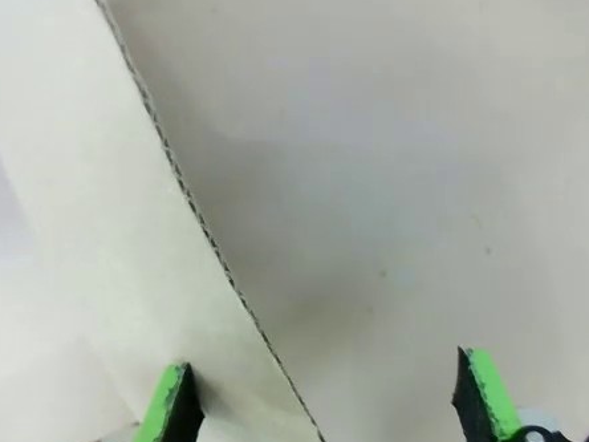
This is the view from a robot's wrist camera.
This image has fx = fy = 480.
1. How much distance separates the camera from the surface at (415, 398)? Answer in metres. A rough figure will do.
0.33 m or so.
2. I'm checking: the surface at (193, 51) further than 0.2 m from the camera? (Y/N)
Y
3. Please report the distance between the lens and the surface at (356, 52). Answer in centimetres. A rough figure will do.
Looks like 31 cm.
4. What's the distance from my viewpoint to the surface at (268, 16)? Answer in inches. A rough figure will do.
It's 12 in away.
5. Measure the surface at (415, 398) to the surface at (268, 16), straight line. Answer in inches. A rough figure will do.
The distance is about 11 in.
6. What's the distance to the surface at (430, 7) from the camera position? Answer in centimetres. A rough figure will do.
32 cm.
